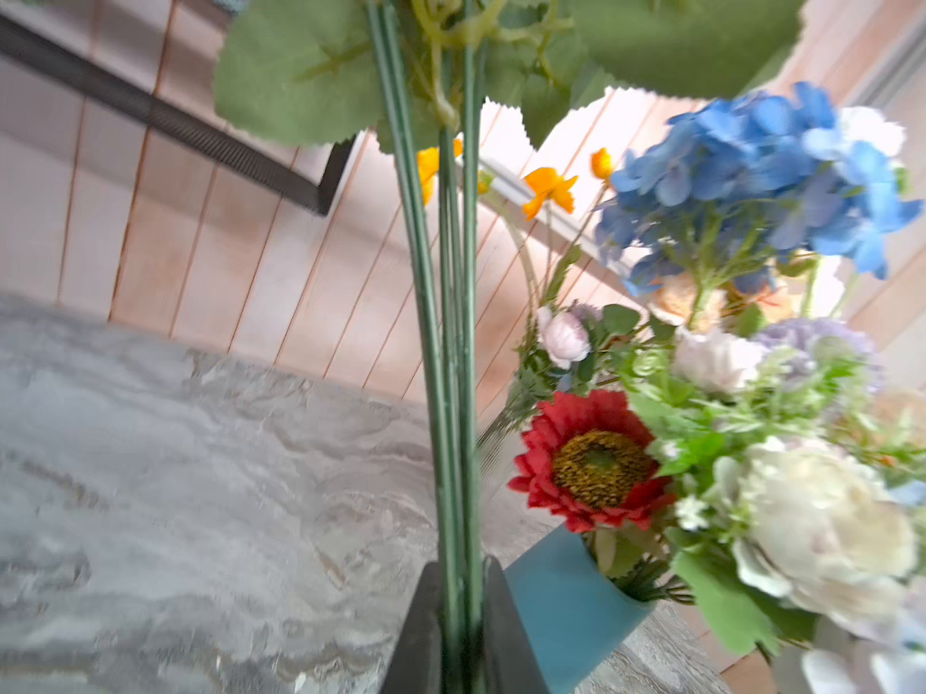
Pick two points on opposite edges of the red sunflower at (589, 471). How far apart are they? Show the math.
Actual size ~ 7.4 cm
Edges: (586, 397), (593, 528)
Apparent size = sqrt((593 - 586)**2 + (528 - 397)**2) = 131 px
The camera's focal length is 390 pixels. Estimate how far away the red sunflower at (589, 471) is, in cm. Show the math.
Depth = focal length * actual size / apparent size = 390 * 7.4 / 131 = 22.0 cm
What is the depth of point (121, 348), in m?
0.453
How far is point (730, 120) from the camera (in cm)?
21.6
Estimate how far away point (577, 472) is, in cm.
21.3
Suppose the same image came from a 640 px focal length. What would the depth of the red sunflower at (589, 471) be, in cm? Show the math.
Depth = focal length * actual size / apparent size = 640 * 7.4 / 131 = 36.2 cm
